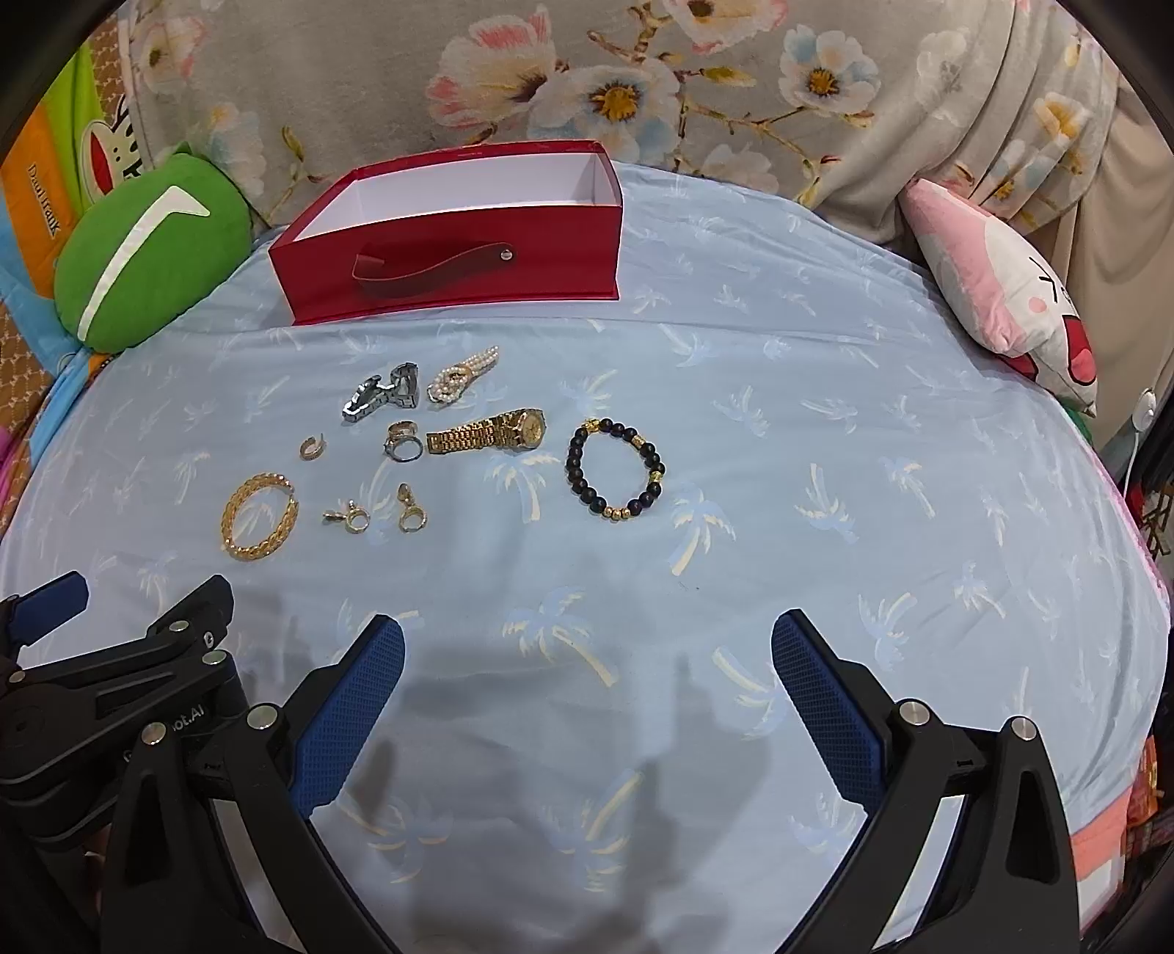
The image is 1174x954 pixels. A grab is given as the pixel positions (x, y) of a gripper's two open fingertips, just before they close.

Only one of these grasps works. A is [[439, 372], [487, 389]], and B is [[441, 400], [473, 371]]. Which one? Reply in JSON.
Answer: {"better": "A", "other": "finger_hits_object"}

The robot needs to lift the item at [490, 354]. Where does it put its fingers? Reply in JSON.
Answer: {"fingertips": [[439, 360], [491, 398]]}

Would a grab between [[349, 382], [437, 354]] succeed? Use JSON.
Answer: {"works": false, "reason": "misses"}

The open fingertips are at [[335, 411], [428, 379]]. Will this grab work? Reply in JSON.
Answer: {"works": true}

